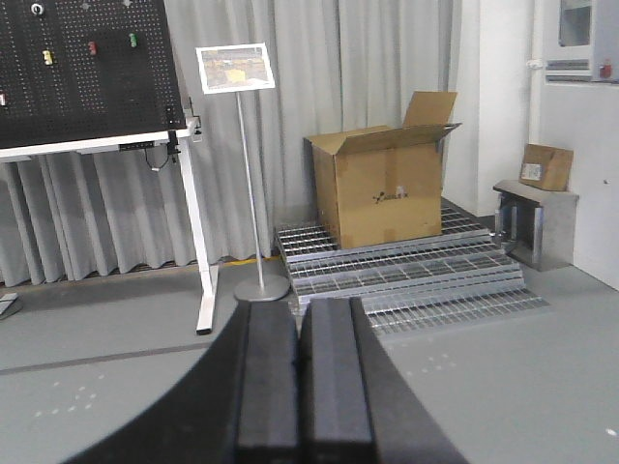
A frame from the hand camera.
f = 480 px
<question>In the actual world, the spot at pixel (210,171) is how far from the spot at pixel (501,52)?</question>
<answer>A string stretched from the spot at pixel (210,171) to the spot at pixel (501,52) would measure 1662 millimetres.</answer>
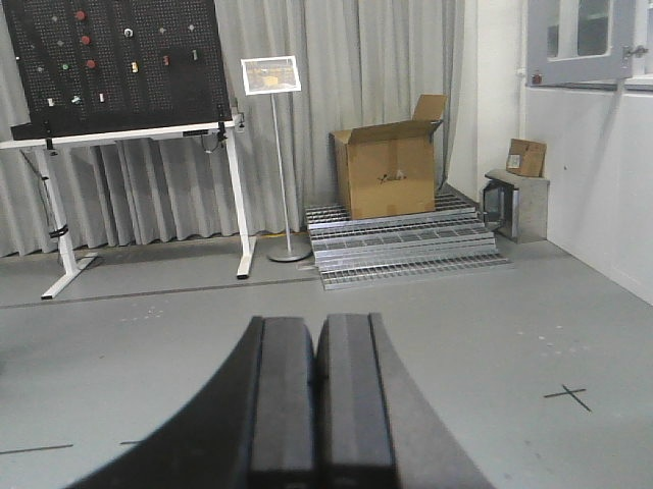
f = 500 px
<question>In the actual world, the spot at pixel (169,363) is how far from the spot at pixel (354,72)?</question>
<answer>A string stretched from the spot at pixel (169,363) to the spot at pixel (354,72) would measure 2140 millimetres.</answer>
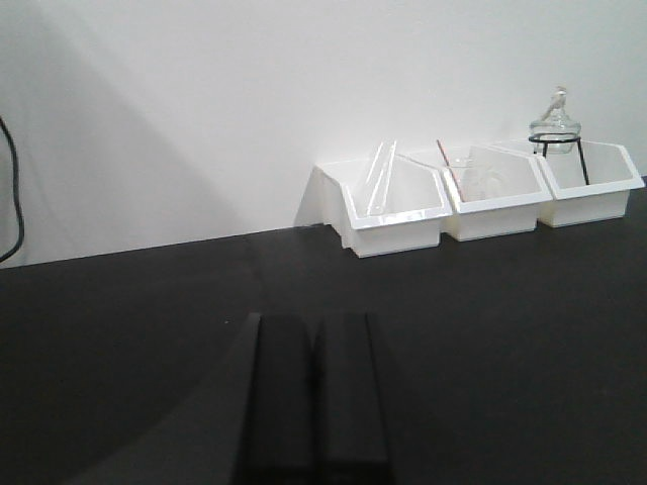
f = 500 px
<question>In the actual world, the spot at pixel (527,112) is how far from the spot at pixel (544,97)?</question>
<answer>A string stretched from the spot at pixel (527,112) to the spot at pixel (544,97) would measure 42 millimetres.</answer>
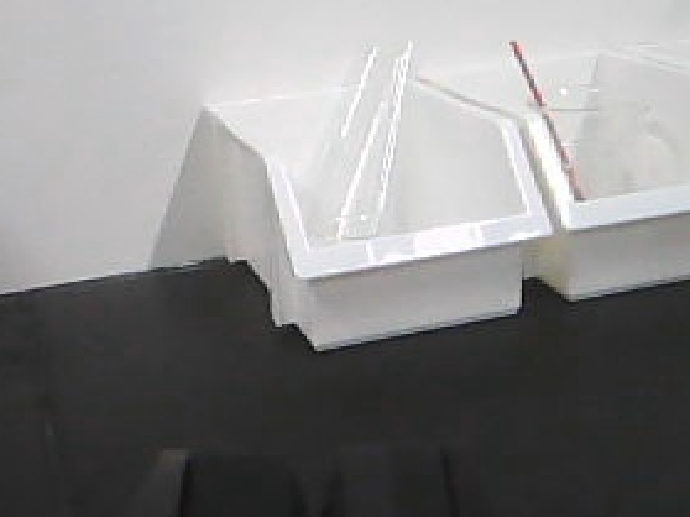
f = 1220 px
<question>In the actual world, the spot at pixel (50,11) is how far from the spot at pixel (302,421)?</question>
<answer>A string stretched from the spot at pixel (50,11) to the spot at pixel (302,421) would measure 353 millimetres.</answer>
